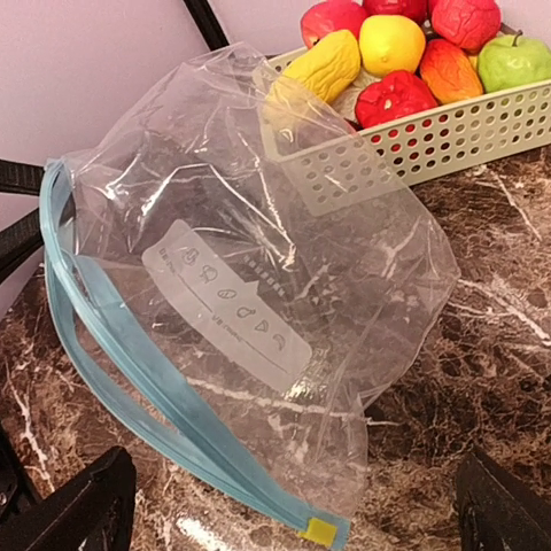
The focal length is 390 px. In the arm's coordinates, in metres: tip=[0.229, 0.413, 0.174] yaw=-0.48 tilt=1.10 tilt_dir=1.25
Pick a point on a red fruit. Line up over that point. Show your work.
Red fruit: pixel (330, 16)
Where the gripper would land: (376, 500)
Gap right in the image ~ 0.030 m (as if seen from straight overhead; perspective puts the point's pixel left of the landing spot)
Gap up in the image ~ 0.393 m
Image right, in the arm's axes = (cos(yaw), sin(yaw)) = (cos(-0.48), sin(-0.48)) = (0.887, -0.462)
Image up, in the arm's axes = (-sin(yaw), cos(yaw)) = (0.462, 0.887)
Move = gap right * image right + gap up * image up = 0.030 * (0.887, -0.462) + 0.393 * (0.462, 0.887) = (0.208, 0.335) m
Target = tip + move = (0.229, 0.413) + (0.208, 0.335) = (0.437, 0.748) m
Length of the move = sqrt(0.208**2 + 0.335**2) = 0.394 m
Lined up already (within 0.02 m)? 0.394 >= 0.02, so no
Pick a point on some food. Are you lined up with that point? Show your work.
Food: pixel (401, 96)
Where the gripper would land: (376, 500)
Gap right in the image ~ 0.069 m
Gap up in the image ~ 0.279 m
Image right, in the arm's axes = (cos(yaw), sin(yaw)) = (cos(-0.48), sin(-0.48)) = (0.887, -0.462)
Image up, in the arm's axes = (-sin(yaw), cos(yaw)) = (0.462, 0.887)
Move = gap right * image right + gap up * image up = 0.069 * (0.887, -0.462) + 0.279 * (0.462, 0.887) = (0.190, 0.216) m
Target = tip + move = (0.229, 0.413) + (0.190, 0.216) = (0.419, 0.629) m
Length of the move = sqrt(0.190**2 + 0.216**2) = 0.288 m
Lined up (within 0.02 m)? 0.288 >= 0.02, so no
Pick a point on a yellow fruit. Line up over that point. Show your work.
Yellow fruit: pixel (390, 39)
Where the gripper would land: (376, 500)
Gap right in the image ~ 0.076 m
Gap up in the image ~ 0.327 m
Image right, in the arm's axes = (cos(yaw), sin(yaw)) = (cos(-0.48), sin(-0.48)) = (0.887, -0.462)
Image up, in the arm's axes = (-sin(yaw), cos(yaw)) = (0.462, 0.887)
Move = gap right * image right + gap up * image up = 0.076 * (0.887, -0.462) + 0.327 * (0.462, 0.887) = (0.218, 0.255) m
Target = tip + move = (0.229, 0.413) + (0.218, 0.255) = (0.447, 0.668) m
Length of the move = sqrt(0.218**2 + 0.255**2) = 0.335 m
Lined up already (within 0.02 m)? 0.335 >= 0.02, so no
